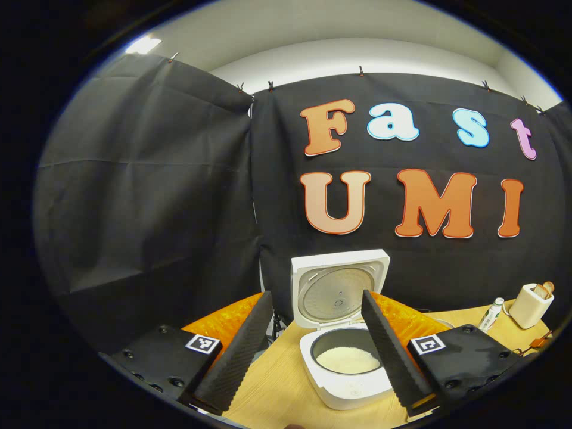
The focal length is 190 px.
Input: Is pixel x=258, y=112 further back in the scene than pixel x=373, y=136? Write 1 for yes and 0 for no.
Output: 1
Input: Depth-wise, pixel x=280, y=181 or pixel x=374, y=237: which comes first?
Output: pixel x=374, y=237
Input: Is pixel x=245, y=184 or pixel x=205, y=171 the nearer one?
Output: pixel x=205, y=171
